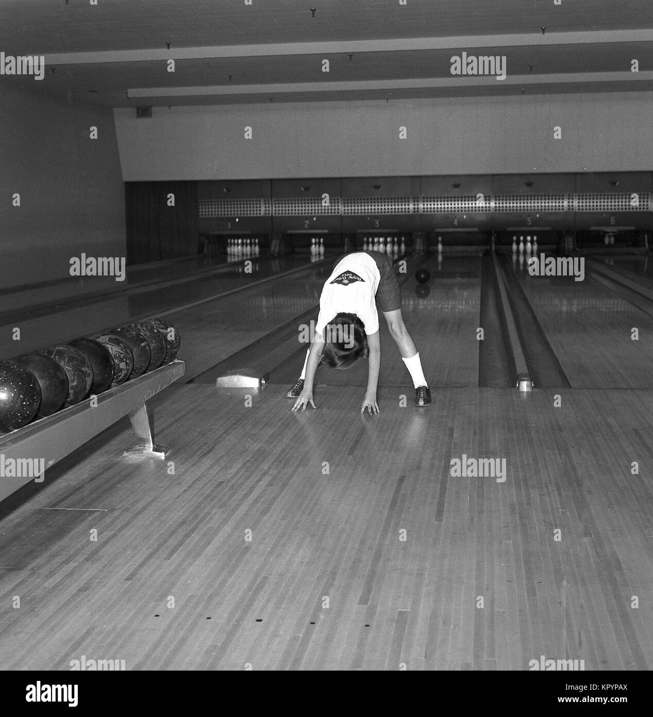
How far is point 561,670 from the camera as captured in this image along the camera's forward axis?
5.94ft

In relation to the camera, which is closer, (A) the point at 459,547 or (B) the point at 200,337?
(A) the point at 459,547

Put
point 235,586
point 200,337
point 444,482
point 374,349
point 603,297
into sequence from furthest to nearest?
point 603,297
point 200,337
point 374,349
point 444,482
point 235,586

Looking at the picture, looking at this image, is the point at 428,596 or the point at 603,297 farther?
the point at 603,297

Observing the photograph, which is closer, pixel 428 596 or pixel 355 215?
pixel 428 596

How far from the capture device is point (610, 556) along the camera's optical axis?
2.41 meters

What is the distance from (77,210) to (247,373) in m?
8.83

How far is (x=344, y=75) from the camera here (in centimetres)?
1046

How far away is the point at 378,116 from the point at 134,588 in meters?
11.9

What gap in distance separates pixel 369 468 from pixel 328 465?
17cm

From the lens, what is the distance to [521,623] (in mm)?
2012

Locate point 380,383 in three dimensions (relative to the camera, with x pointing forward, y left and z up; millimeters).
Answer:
(4926, -322, -149)

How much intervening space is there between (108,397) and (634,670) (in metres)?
2.08

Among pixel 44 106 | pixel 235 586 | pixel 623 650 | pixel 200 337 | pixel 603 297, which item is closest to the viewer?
pixel 623 650

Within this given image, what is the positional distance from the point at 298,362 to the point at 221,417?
1.56m

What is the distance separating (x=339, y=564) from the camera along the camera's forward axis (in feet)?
7.88

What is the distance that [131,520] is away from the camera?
2758mm

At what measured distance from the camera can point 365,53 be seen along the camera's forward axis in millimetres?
8820

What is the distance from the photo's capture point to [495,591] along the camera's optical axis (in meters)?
2.20

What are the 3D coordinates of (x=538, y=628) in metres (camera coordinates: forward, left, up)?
(1.98, -0.51, -0.65)

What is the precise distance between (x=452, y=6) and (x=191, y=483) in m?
5.56

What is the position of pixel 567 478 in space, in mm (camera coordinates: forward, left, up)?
(3129, -912, -455)

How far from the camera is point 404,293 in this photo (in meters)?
9.27
